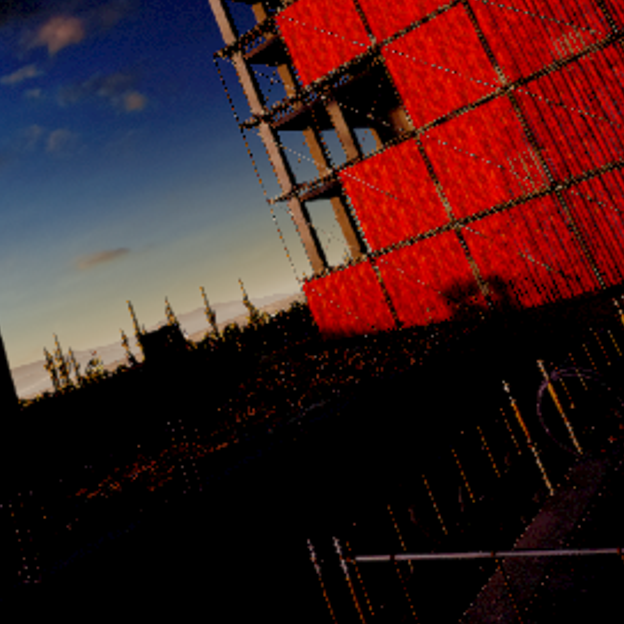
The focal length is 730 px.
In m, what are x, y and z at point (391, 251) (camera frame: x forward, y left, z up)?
(32.62, -3.17, 2.86)

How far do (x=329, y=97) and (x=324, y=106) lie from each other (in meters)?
1.76

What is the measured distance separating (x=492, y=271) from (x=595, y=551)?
27321 mm

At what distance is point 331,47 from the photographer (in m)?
31.8

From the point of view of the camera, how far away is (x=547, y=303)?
2979 centimetres

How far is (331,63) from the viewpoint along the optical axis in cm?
3199

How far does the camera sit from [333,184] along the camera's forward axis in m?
35.9

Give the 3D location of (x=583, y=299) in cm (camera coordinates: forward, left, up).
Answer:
(2739, -876, 84)

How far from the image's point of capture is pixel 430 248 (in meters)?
31.7

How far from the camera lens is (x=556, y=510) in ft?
23.9

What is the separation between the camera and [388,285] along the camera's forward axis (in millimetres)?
33083

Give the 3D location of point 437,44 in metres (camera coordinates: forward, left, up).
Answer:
(29.50, -5.02, 10.85)

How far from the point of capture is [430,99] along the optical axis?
30194mm

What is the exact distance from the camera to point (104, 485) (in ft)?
64.2

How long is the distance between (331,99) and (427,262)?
807 centimetres
